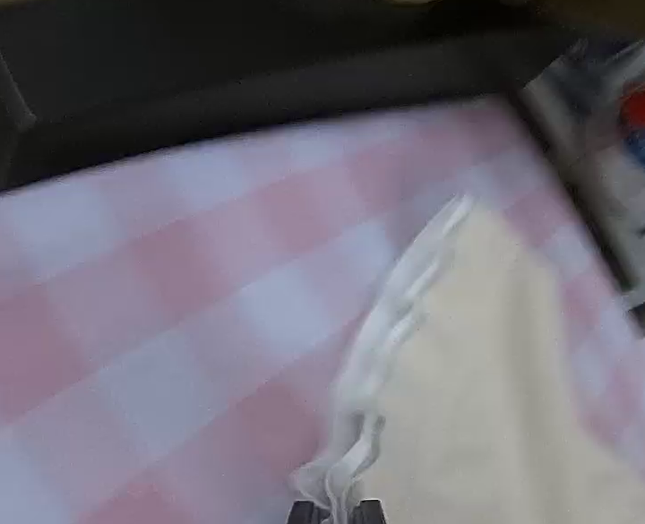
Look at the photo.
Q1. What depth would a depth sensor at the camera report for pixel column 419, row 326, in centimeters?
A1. 21.9 cm

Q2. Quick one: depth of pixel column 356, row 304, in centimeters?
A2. 21.8 cm

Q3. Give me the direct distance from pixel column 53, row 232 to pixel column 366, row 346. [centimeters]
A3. 10.2 cm

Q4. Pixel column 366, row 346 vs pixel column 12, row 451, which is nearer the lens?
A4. pixel column 12, row 451

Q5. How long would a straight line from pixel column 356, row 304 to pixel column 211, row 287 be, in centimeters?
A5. 5.5 cm

